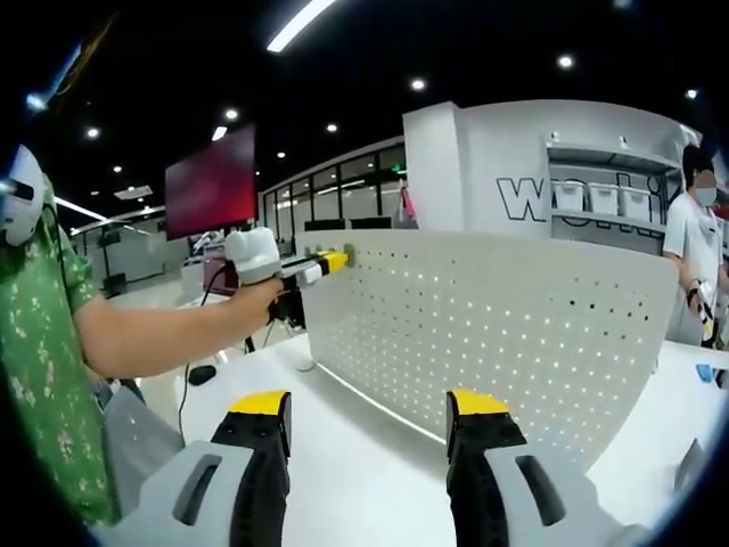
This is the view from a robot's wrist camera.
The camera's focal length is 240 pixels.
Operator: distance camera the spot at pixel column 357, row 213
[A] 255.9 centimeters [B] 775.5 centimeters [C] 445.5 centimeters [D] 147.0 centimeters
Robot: C
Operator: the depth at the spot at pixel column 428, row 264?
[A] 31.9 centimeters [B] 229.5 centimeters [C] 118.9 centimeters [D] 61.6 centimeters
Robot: A
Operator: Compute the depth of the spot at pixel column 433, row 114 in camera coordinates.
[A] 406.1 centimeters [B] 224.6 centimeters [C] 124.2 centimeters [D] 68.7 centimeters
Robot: B
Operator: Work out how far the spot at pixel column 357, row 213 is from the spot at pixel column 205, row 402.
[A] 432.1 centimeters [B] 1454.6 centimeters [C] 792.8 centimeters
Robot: A
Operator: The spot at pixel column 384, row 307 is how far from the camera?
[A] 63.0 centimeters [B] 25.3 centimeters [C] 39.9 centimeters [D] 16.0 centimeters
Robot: C
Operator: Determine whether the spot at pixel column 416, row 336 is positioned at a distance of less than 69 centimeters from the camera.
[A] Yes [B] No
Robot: A
